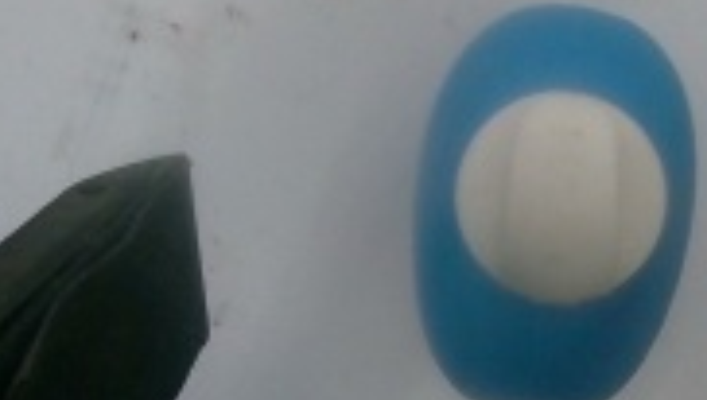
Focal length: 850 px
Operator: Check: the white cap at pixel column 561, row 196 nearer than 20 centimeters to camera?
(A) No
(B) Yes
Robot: B
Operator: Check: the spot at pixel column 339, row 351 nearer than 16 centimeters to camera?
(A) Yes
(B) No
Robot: B
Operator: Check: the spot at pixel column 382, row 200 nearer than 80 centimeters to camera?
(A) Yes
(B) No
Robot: A
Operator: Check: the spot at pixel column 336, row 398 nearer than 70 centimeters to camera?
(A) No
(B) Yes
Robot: B
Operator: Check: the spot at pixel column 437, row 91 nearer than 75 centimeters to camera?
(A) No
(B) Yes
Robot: B
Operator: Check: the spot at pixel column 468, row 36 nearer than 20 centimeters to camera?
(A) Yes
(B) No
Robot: B
